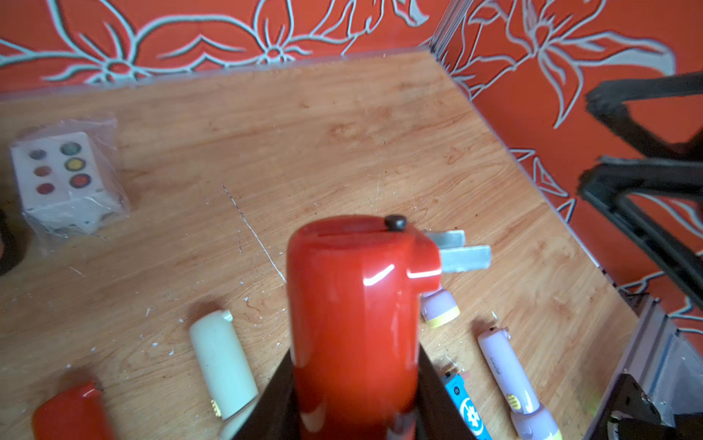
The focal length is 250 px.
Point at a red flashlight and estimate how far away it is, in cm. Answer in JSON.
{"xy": [353, 304], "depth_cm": 5.8}
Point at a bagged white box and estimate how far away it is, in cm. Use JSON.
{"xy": [68, 179], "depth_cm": 24.7}
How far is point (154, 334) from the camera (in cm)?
25.0
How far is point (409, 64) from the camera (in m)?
0.59
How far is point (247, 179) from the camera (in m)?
0.35
